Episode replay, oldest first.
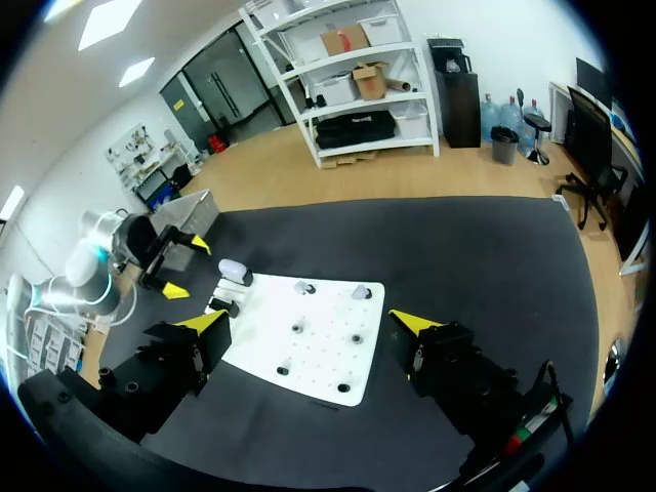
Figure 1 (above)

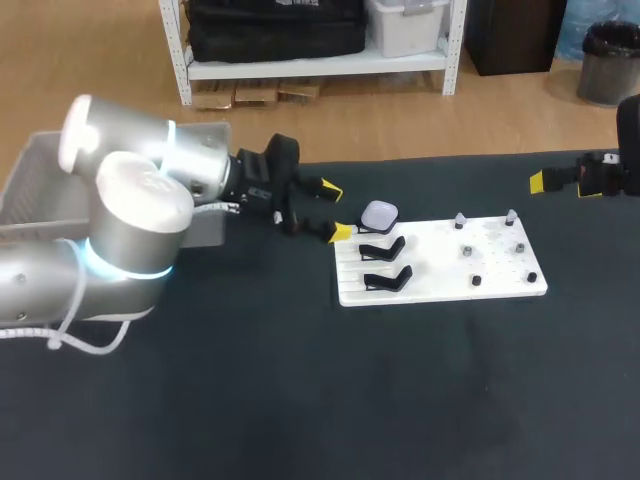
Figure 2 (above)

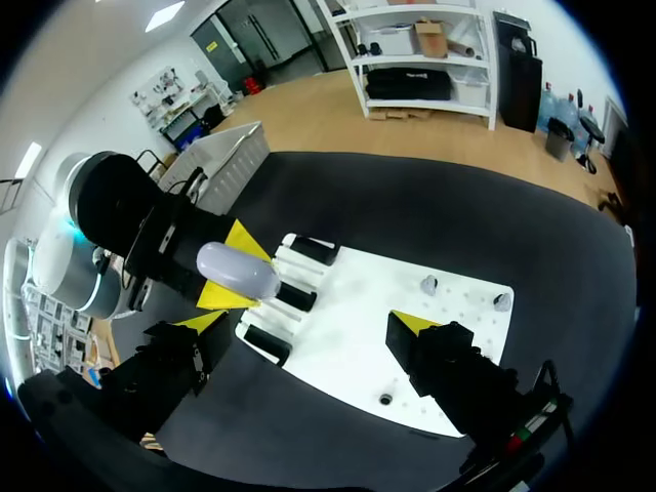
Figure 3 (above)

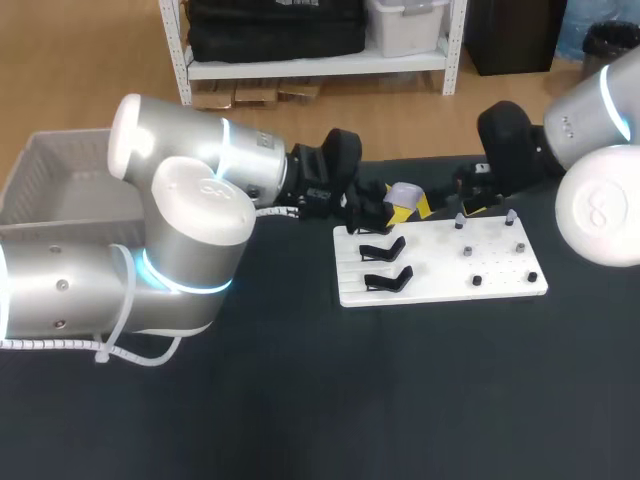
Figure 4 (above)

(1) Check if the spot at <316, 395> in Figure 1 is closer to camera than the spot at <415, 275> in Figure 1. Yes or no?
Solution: Yes.
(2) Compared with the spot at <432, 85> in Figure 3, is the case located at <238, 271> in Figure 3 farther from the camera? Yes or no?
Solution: No.
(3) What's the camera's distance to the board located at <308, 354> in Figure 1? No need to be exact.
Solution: 24 centimetres, roughly.
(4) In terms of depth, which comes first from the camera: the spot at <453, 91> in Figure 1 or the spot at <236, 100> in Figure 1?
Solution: It looks like the spot at <453, 91> in Figure 1 is nearer.
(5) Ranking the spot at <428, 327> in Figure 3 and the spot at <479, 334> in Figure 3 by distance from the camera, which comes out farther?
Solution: I think the spot at <479, 334> in Figure 3.
